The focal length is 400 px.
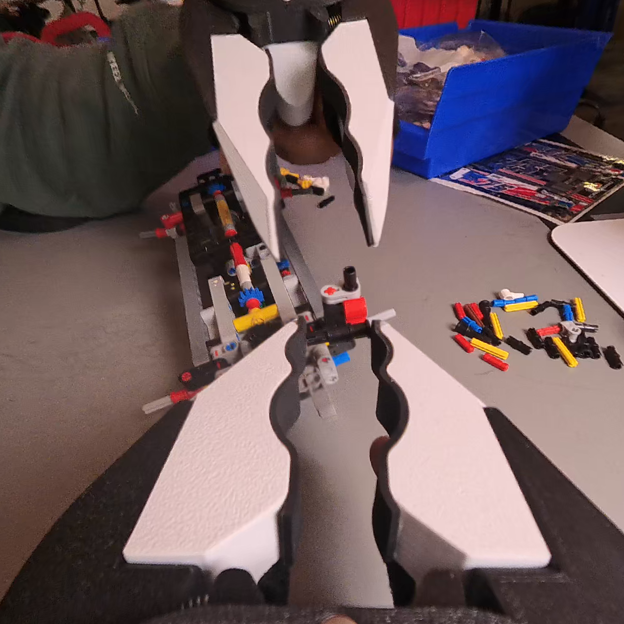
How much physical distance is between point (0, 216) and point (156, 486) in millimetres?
406

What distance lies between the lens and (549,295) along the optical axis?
0.28 metres

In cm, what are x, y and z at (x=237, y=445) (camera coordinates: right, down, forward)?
(-1.5, 2.8, 8.1)

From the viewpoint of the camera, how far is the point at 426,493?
6.8 centimetres

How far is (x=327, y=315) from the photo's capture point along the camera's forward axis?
150mm

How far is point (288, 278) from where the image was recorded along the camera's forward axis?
0.728 ft

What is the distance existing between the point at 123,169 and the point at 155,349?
16.6 centimetres

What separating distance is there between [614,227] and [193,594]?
0.41 m

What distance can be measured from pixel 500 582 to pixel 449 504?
0.01 m

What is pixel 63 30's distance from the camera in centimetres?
118.0

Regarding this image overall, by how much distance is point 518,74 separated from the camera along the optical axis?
0.43 meters

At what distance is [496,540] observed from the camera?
0.193 ft

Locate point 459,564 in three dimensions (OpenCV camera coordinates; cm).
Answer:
(2.3, 4.0, 5.7)

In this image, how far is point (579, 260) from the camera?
30.6cm

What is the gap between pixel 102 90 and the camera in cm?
31.9

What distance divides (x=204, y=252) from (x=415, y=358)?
172 mm

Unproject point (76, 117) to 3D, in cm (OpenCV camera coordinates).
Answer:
(-16.7, -13.6, 32.4)
